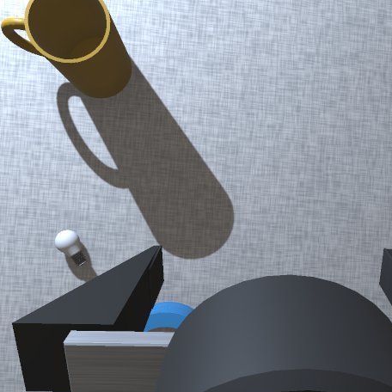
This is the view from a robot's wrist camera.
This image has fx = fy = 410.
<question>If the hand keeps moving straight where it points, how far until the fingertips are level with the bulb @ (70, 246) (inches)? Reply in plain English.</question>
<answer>Ignoring sideways offset, the bulb @ (70, 246) is ahead of the fingertips along the gripper's axis by 9.4 in.</answer>
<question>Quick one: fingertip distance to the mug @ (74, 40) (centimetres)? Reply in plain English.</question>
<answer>From the fingertips, the distance to the mug @ (74, 40) comes to 38.9 cm.</answer>
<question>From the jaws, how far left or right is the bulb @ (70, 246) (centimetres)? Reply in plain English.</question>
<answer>Laterally, the bulb @ (70, 246) lies away from the gripper tips by 19.8 cm left.</answer>
